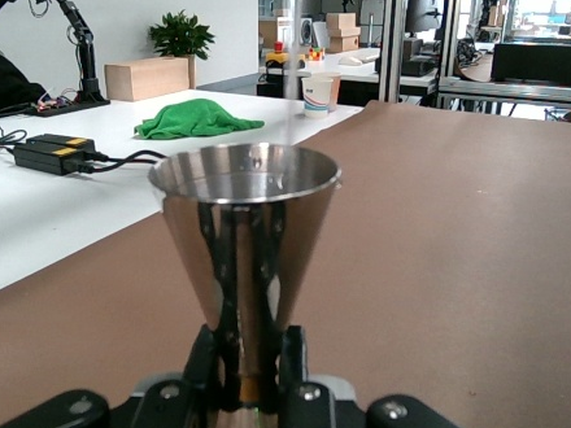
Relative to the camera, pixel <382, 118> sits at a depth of 1067 mm.
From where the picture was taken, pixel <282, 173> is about 143 mm away.
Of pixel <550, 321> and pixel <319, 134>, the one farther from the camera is pixel <319, 134>.
